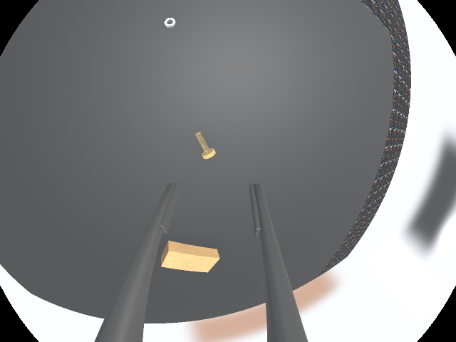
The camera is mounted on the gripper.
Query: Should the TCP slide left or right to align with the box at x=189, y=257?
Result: left
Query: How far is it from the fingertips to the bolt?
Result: 7.4 centimetres
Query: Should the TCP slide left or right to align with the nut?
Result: left
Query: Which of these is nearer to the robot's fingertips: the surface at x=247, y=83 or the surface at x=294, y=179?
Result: the surface at x=247, y=83
